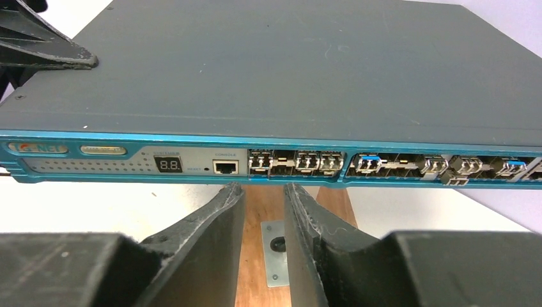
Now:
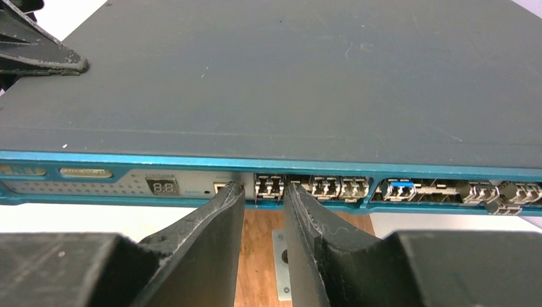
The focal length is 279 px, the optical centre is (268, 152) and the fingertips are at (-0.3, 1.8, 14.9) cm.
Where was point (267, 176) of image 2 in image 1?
[259, 152]
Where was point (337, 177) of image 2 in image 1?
[317, 152]
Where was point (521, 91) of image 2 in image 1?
[471, 85]
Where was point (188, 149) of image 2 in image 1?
[192, 129]
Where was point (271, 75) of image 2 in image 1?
[261, 71]
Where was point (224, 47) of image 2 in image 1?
[218, 47]
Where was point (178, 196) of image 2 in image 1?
[181, 173]
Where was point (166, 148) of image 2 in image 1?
[173, 128]
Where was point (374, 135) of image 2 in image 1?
[348, 119]
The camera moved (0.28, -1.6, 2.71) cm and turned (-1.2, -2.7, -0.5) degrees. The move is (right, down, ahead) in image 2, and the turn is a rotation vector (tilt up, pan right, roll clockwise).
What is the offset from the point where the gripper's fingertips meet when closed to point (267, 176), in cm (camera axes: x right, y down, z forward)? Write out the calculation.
Match in image 1: (259, 152)
Lens distortion: small
Corrected for the turn = (259, 152) rotated by (1.2, 2.7, 0.5) degrees = (272, 146)
Shift in y = 146 − 176 = -30 px
Pixels from centre = 146 − 152 = -6 px
Depth = (focal length × move down − pixels from centre × move ahead) ÷ shift = (279 × (-1.6) − (-6) × 2.71) ÷ (-30) = (-446.4 − (-16.26)) ÷ (-30) = -430.14 ÷ (-30) = 14.3 cm
Right of the camera = (x − centre x) × depth ÷ focal length = (267 − 268) × 14.3 ÷ 279 = -0.1 cm
Down from the camera = (y − centre y) × depth ÷ focal length = (176 − 152) × 14.3 ÷ 279 = 1.2 cm
From the fingertips = (right, down, depth) − fingertips = (-0.1, 1.2, 14.3) − (-0.3, 1.8, 14.9) = (0.2, -0.6, -0.6) cm
Would the fingertips close on that exact spot? yes
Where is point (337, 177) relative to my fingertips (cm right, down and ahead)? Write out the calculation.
Match in image 1: (317, 152)
Lens distortion: small
Corrected for the turn = (317, 152) rotated by (1.2, 2.7, 0.5) degrees = (331, 147)
Shift in y = 147 − 177 = -30 px
Pixels from centre = 147 − 152 = -5 px
Depth = (focal length × move down − pixels from centre × move ahead) ÷ shift = (279 × (-1.6) − (-5) × 2.71) ÷ (-30) = (-446.4 − (-13.55)) ÷ (-30) = -432.85 ÷ (-30) = 14.4 cm
Right of the camera = (x − centre x) × depth ÷ focal length = (337 − 268) × 14.4 ÷ 279 = 3.6 cm
Down from the camera = (y − centre y) × depth ÷ focal length = (177 − 152) × 14.4 ÷ 279 = 1.3 cm
From the fingertips = (right, down, depth) − fingertips = (3.6, 1.3, 14.4) − (-0.3, 1.8, 14.9) = (3.9, -0.5, -0.5) cm
Would the fingertips close on that exact spot? maybe
